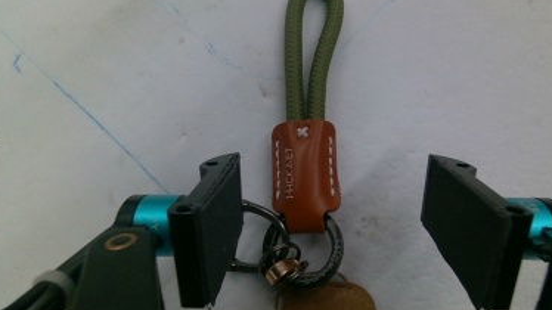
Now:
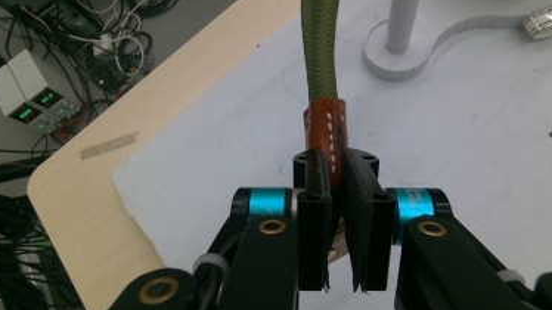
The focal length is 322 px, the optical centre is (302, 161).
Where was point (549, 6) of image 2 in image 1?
out of view
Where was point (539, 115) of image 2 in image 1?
out of view
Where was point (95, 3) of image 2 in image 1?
out of view
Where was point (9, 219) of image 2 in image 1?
out of view
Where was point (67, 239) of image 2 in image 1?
out of view
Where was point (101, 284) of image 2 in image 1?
out of view
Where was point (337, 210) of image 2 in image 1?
moved
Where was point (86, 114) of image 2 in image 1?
out of view
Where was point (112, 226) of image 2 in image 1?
out of view
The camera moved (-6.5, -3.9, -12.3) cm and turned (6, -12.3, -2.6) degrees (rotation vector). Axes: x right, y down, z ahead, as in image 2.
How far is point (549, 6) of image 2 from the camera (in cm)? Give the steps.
Same point in image 1: out of view, so can't triangulate
Depth ~ 26.5 cm
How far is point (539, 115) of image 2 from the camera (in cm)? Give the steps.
Same point in image 1: out of view, so can't triangulate
Depth ~ 25.7 cm
